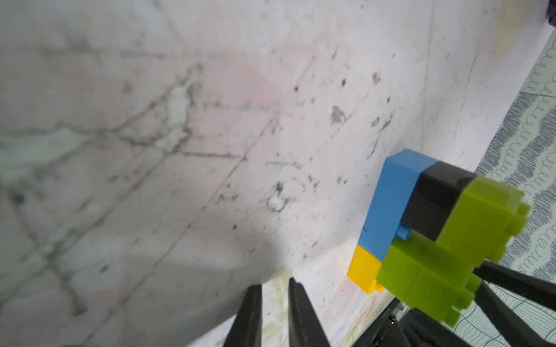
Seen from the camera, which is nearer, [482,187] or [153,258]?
[153,258]

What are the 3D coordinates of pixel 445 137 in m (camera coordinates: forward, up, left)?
(0.200, 0.030, -0.149)

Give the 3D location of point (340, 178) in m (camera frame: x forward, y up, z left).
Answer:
(0.105, -0.002, -0.029)

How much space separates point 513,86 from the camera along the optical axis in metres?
0.34

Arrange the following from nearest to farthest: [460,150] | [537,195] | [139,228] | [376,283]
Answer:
[139,228] < [376,283] < [460,150] < [537,195]

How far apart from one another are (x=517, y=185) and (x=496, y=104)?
303 mm

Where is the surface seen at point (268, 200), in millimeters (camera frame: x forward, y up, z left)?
(78, -9, 4)

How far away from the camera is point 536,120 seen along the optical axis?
0.46m

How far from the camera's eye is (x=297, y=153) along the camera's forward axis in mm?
78

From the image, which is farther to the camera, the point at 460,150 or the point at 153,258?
the point at 460,150

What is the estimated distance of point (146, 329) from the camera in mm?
66

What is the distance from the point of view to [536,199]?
47.0 centimetres

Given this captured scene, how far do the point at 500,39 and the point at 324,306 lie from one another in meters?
0.25

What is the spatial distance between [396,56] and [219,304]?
0.12 metres

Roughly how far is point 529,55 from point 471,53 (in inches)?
11.59

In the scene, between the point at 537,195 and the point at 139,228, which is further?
the point at 537,195

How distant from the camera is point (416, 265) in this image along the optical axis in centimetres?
13.2

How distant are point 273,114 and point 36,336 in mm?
72

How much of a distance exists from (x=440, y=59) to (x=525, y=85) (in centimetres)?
56.1

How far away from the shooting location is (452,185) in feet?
0.36

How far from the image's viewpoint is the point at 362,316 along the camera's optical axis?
29.2cm

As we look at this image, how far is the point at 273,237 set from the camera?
0.09 meters

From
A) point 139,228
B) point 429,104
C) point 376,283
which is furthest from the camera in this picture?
point 376,283
